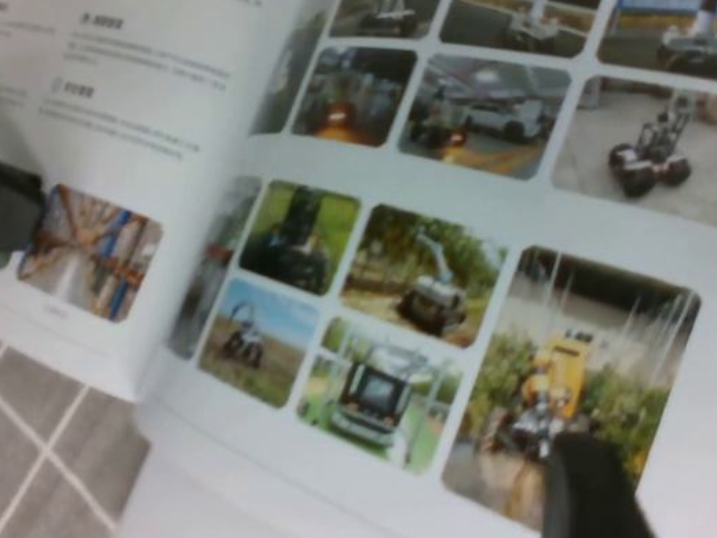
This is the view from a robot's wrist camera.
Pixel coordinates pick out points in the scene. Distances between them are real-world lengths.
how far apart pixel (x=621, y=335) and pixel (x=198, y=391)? Approx. 0.122 meters.
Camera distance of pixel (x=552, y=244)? Approx. 0.194 meters.
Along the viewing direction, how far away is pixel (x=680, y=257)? Approx. 0.180 meters.
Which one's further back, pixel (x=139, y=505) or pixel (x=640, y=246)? Pixel (x=139, y=505).
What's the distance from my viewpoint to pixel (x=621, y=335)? Approx. 0.182 meters.
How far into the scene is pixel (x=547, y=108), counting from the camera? Approx. 0.203 meters.
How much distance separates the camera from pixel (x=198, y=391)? Approx. 0.243 meters.
